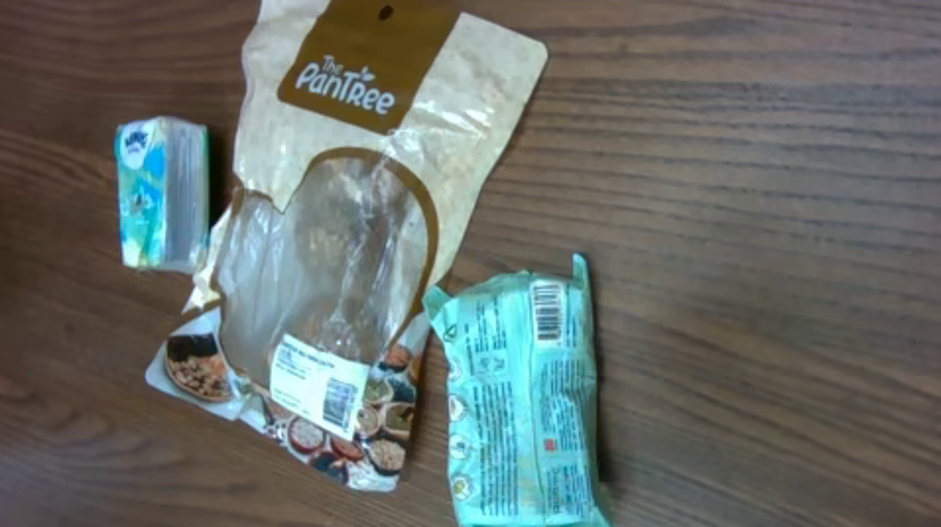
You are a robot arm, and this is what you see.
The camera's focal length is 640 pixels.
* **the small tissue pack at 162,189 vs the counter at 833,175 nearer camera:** counter
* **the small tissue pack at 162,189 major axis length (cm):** 7.4
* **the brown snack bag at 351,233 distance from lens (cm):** 29.1
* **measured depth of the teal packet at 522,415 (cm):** 28.8
